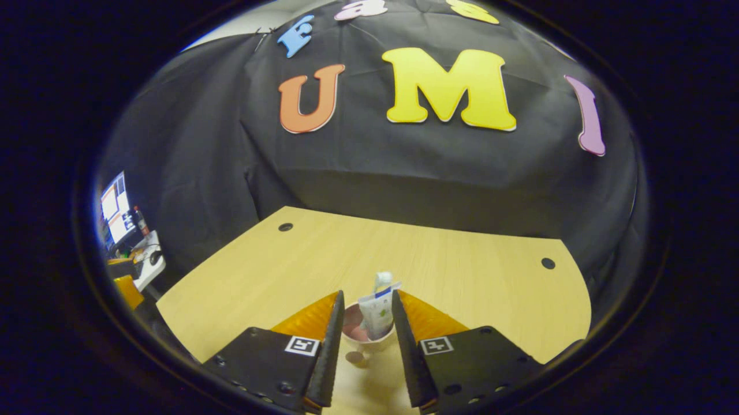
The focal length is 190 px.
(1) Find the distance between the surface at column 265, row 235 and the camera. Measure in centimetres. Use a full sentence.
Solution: The distance from the camera to the surface at column 265, row 235 is 54.0 cm.
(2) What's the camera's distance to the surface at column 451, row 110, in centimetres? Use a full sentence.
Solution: The camera sees the surface at column 451, row 110 at a depth of 39.8 cm.
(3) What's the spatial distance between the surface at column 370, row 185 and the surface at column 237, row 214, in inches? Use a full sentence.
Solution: The actual distance between the surface at column 370, row 185 and the surface at column 237, row 214 is close to 28.1 in.
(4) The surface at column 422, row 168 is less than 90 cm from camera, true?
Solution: Yes.
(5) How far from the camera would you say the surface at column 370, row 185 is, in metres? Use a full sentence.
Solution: Measured from the camera, the surface at column 370, row 185 is 0.573 m away.
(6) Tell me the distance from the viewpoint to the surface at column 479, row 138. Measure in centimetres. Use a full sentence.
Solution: Relative to the camera, the surface at column 479, row 138 sits at a depth of 39.6 cm.
